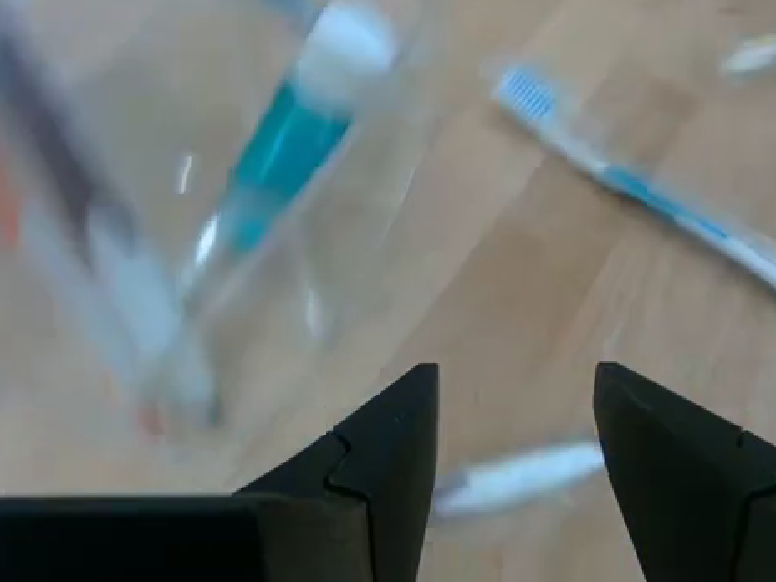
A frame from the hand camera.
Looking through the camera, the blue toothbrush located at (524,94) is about 259 millimetres away.
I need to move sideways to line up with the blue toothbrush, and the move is 18 millimetres to the right.
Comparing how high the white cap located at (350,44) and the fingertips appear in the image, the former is higher.
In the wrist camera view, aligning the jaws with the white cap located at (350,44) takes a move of 40 millimetres to the left and 67 millimetres up.
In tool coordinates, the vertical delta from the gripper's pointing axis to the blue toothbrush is 53 millimetres up.
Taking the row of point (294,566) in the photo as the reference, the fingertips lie above it.
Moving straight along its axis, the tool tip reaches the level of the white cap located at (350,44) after 56 millimetres.
